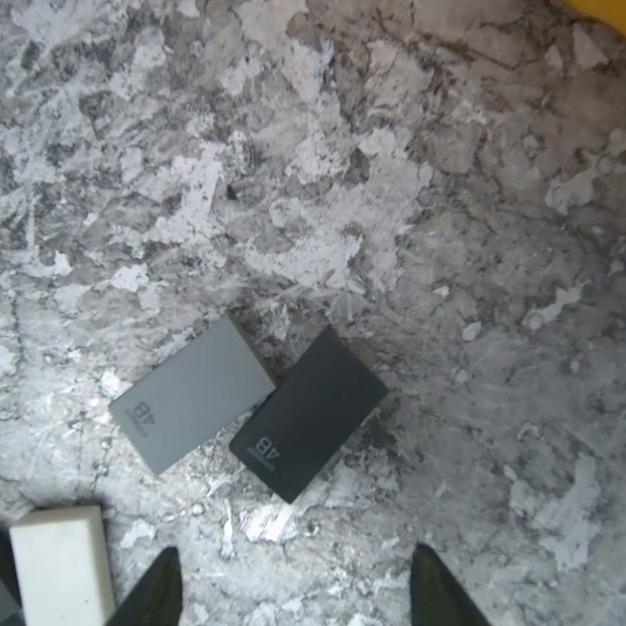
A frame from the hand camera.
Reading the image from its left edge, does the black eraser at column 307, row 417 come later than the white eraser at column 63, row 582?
yes
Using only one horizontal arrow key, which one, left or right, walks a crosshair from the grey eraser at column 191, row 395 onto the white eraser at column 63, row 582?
left
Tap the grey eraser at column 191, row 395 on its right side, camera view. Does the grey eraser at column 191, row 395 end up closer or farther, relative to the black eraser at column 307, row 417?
farther
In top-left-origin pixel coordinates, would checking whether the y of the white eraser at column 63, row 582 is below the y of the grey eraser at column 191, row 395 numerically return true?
no
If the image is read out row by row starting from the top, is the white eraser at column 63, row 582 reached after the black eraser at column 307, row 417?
yes
